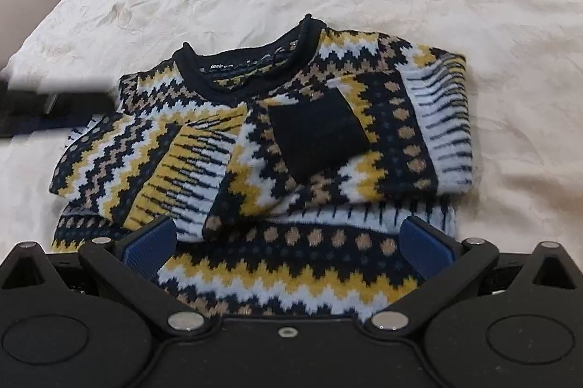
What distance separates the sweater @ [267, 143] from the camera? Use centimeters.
Approximately 26.4cm
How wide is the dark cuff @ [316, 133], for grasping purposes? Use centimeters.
Approximately 6.4cm
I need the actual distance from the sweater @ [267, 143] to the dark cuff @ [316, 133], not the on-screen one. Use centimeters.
Approximately 3.8cm
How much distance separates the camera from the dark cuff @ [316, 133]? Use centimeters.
Approximately 26.4cm
